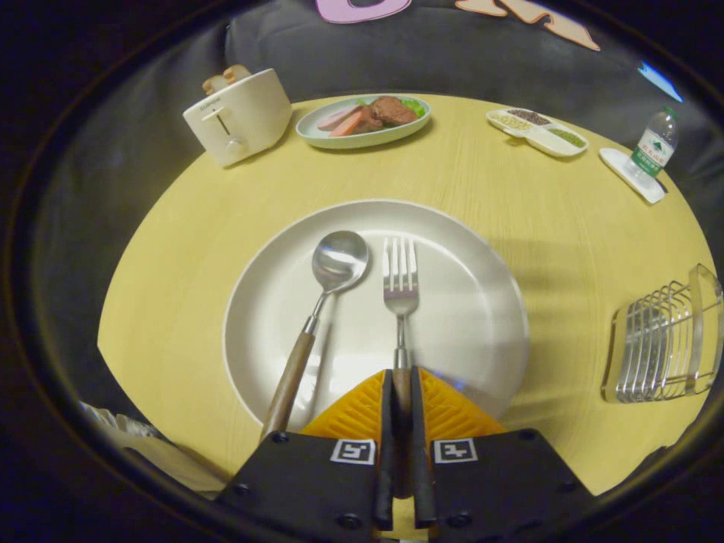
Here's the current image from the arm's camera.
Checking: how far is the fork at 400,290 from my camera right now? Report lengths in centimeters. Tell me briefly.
18.3 cm.
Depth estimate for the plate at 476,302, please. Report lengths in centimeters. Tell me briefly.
Approximately 17.0 cm.
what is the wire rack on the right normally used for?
probably holding slices of toast
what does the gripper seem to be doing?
picking up or placing a fork
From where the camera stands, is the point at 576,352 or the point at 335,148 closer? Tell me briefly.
That would be the point at 576,352.
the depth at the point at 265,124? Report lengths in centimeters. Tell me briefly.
Approximately 31.7 cm.
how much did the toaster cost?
can't tell from the photo
